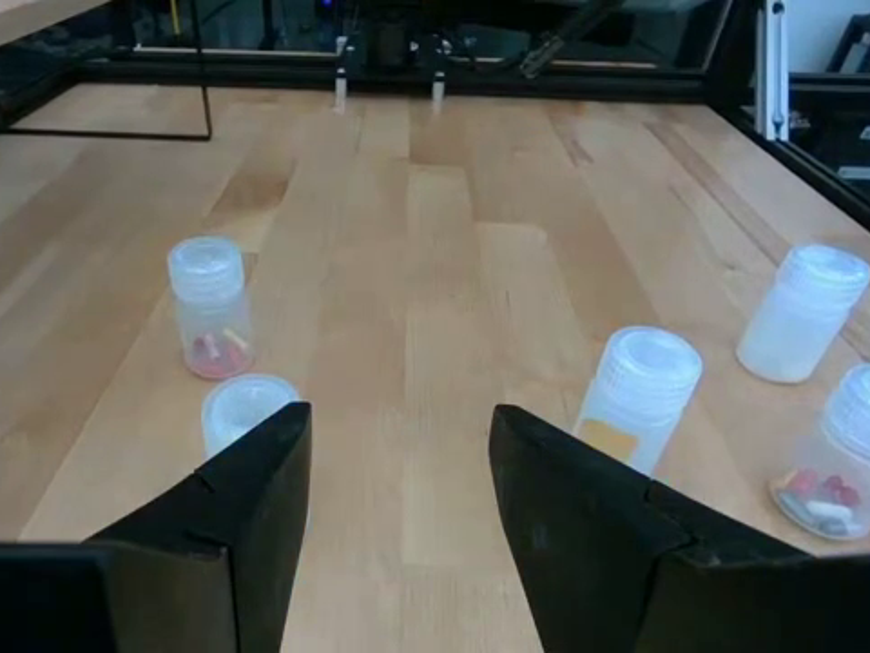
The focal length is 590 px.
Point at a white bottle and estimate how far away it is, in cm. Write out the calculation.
Location: (823, 274)
Edges: (767, 380), (837, 249)
Apparent size = √((837 - 767)² + (380 - 249)²) = 149 px
Actual size ≈ 6.8 cm
Distance = focal length × actual size / apparent size = 590 × 6.8 / 149 = 26.9 cm
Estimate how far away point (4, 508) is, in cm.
22.5
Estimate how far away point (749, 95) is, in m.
0.624
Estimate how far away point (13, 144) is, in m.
0.530
